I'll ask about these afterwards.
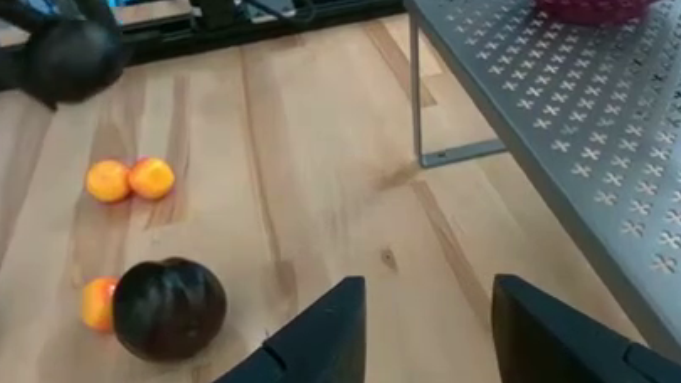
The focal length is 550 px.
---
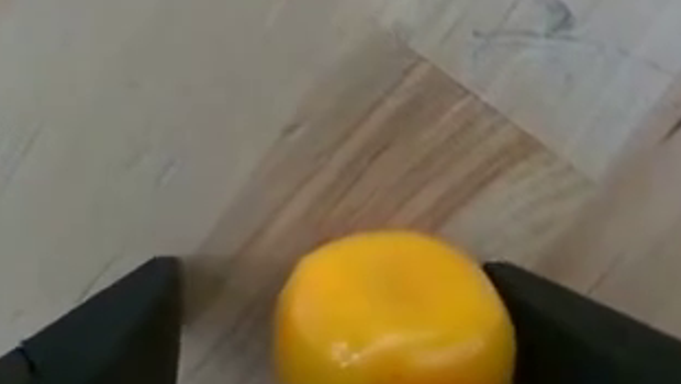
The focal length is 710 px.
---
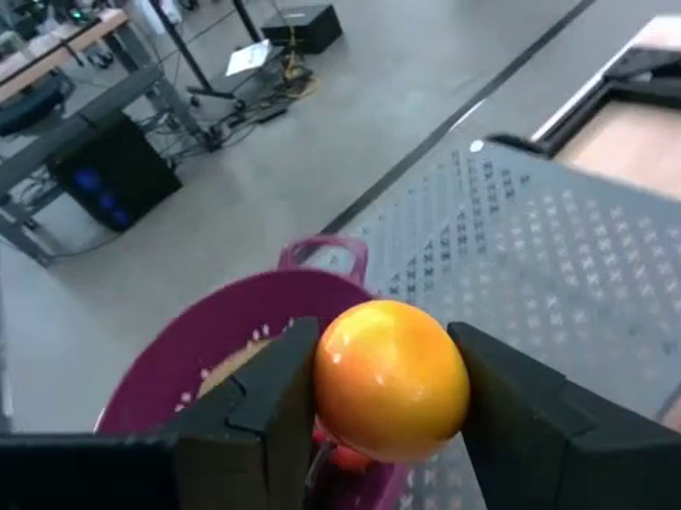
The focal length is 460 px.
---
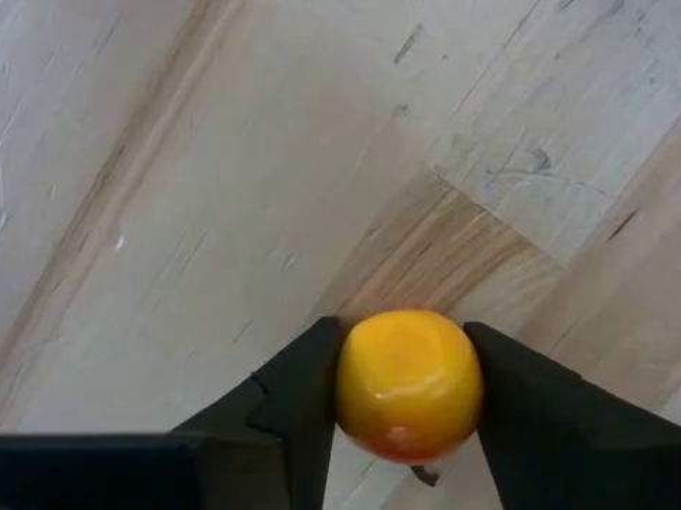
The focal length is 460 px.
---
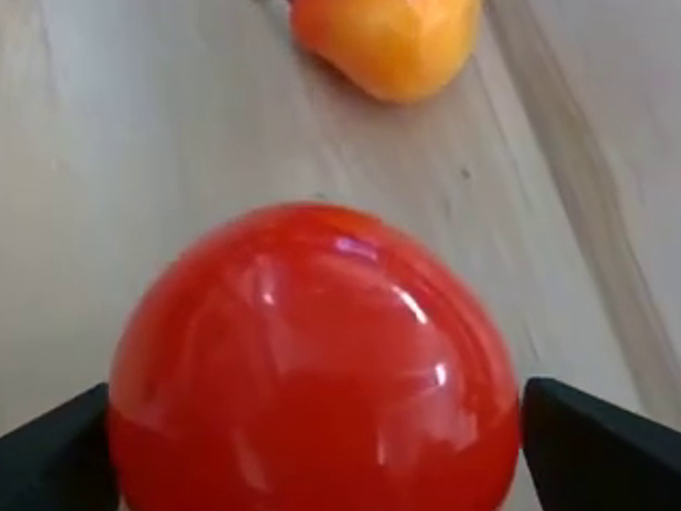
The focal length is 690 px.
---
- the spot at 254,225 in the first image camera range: 403 millimetres
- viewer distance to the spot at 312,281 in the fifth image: 79 millimetres
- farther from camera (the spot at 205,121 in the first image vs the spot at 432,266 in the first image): the spot at 205,121 in the first image
